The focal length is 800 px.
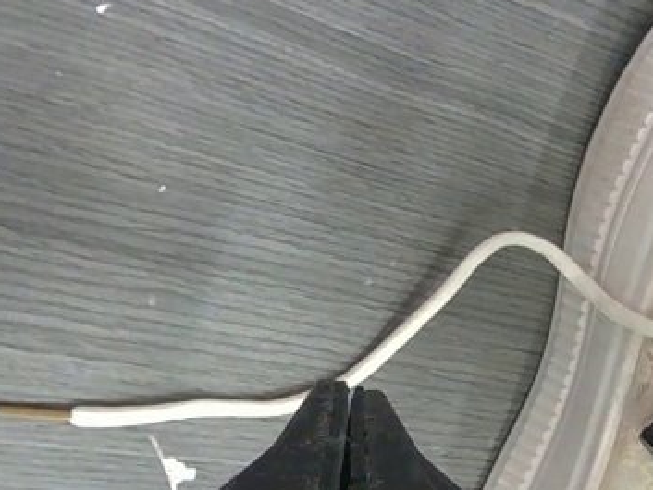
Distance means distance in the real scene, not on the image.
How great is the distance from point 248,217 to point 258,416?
5.9 centimetres

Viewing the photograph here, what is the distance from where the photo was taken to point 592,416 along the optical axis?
0.791 feet

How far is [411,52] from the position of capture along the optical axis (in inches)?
8.97

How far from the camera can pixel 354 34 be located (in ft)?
0.72

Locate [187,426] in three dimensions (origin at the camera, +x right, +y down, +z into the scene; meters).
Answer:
(-0.040, 0.052, 0.228)

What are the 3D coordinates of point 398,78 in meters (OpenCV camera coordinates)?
(0.021, -0.047, 0.228)

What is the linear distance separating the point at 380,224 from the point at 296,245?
26mm

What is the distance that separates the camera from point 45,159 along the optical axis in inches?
7.78

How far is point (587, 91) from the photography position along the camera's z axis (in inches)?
10.02

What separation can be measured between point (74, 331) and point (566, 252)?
0.507 ft

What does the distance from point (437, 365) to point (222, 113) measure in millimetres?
106

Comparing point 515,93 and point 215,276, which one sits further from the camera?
point 515,93

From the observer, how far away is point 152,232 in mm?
212

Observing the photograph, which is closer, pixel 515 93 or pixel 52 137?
pixel 52 137

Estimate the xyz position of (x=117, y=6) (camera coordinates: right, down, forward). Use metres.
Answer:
(-0.049, -0.056, 0.196)

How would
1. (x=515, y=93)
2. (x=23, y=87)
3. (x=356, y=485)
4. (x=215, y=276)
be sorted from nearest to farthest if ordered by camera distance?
1. (x=356, y=485)
2. (x=23, y=87)
3. (x=215, y=276)
4. (x=515, y=93)

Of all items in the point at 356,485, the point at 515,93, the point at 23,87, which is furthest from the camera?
the point at 515,93

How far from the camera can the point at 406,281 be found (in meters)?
0.24

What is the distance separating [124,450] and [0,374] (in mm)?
40

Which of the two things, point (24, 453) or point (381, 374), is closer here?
point (24, 453)

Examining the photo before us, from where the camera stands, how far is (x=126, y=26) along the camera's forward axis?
0.648ft

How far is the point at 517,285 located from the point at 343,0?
107 mm

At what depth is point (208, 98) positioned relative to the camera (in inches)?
8.23
